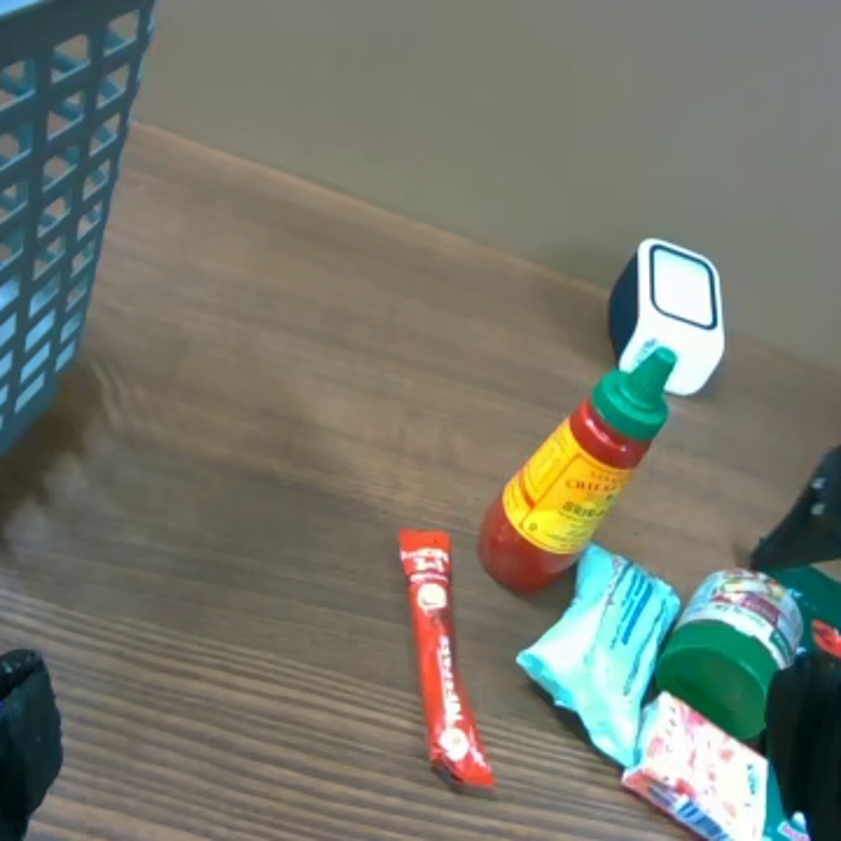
Query: Can you estimate how wide the red sauce bottle actually is?
A: 3.1 cm
B: 1.9 cm
C: 4.8 cm
Result: C
Query: Please tell me the depth of the white barcode scanner as seen from the camera.
A: 182.1 cm
B: 112.1 cm
C: 69.1 cm
Result: C
Query: distance from camera to the green-lidded jar at 737,634?
A: 44.0 cm
B: 26.6 cm
C: 9.7 cm
D: 16.1 cm
Result: A
